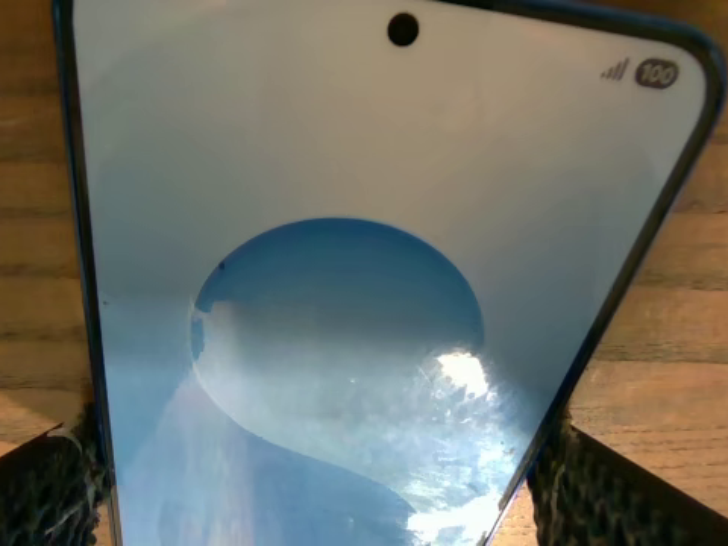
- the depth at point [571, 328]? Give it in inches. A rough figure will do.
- 3in
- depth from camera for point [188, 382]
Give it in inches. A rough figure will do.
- 3in
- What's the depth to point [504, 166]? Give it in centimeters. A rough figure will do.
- 6cm
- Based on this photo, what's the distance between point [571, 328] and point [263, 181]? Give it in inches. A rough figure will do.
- 2in
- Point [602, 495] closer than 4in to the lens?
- Yes
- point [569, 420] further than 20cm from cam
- No
